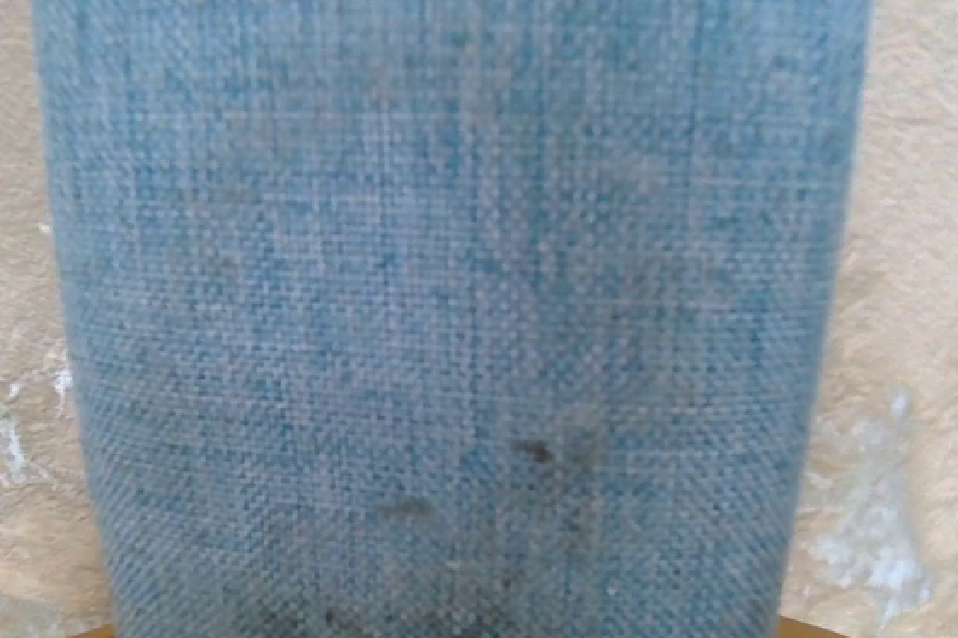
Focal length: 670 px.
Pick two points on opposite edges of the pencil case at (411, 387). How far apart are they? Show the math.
Actual size ≈ 6.3 cm
Opposite edges: (75, 387), (813, 387)
Apparent size = 813 − 75 = 738 px
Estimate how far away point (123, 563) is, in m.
0.061
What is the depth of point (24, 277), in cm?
7.7
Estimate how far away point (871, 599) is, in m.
0.093
